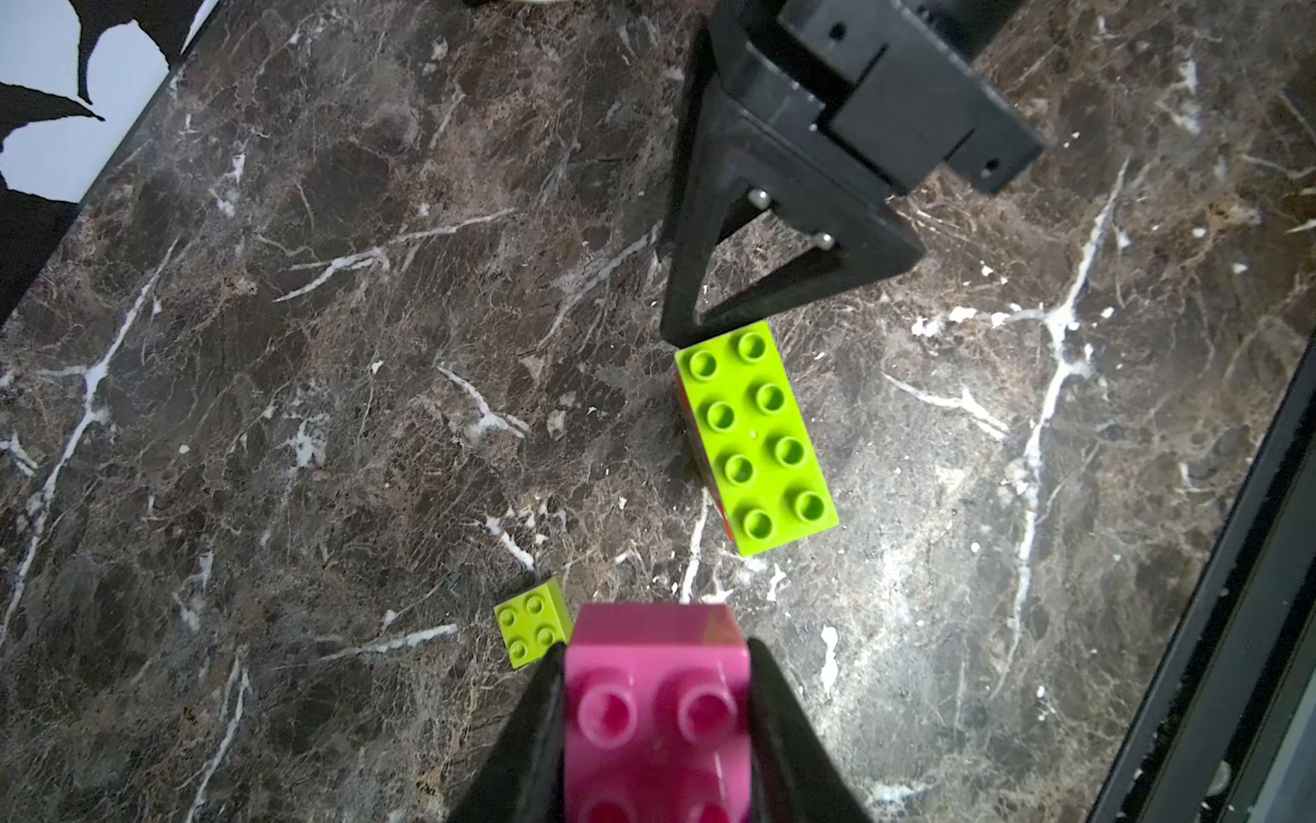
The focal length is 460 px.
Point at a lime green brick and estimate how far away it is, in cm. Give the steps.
Location: (761, 461)
Edges: (702, 458), (803, 421)
Apparent size = sqrt((803 - 702)^2 + (458 - 421)^2) = 108 px
Physical size ≈ 3.3 cm
Depth = focal length * physical size / apparent size = 460 * 3.3 / 108 = 14.1 cm
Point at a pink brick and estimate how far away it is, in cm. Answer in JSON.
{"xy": [655, 658], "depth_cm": 7.9}
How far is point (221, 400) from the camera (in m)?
0.30
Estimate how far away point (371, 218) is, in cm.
30.6
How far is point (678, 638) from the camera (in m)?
0.08
